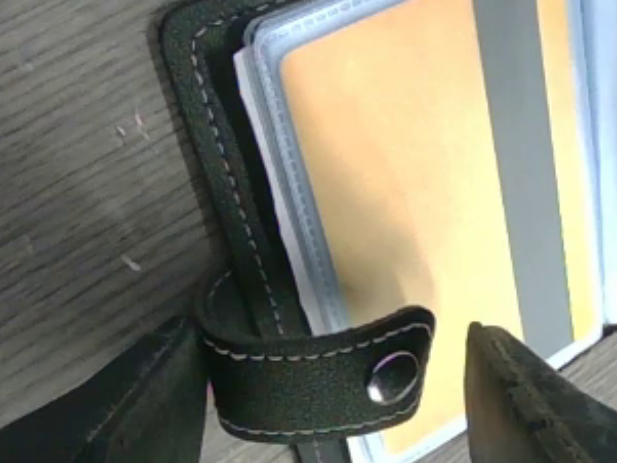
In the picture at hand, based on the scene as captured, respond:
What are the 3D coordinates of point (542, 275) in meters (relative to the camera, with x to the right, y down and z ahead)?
(0.047, 0.009, 0.174)

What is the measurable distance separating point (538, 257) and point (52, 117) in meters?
0.095

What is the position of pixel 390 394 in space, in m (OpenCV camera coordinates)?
(0.013, 0.026, 0.139)

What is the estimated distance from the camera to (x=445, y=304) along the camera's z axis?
0.538 ft

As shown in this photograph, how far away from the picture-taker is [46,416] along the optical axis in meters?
0.100

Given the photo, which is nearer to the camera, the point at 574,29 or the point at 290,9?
the point at 290,9

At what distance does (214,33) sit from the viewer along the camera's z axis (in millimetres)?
129

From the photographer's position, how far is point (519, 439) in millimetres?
97

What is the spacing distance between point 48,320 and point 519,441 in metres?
0.077

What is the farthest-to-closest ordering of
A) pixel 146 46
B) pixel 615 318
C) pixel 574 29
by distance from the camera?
pixel 615 318 > pixel 574 29 > pixel 146 46

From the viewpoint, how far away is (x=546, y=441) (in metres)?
0.089

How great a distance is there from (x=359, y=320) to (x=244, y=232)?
0.093 feet

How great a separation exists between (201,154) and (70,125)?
0.065 ft

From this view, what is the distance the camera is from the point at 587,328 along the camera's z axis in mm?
188

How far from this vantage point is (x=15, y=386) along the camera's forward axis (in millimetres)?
142

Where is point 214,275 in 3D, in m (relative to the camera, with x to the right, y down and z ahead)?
(-0.016, 0.007, 0.150)

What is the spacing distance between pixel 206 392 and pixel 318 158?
0.042 meters

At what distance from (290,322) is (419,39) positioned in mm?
51

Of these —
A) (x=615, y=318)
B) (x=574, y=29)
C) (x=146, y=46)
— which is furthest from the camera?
(x=615, y=318)

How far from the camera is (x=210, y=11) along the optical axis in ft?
0.423

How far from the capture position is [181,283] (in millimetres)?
148
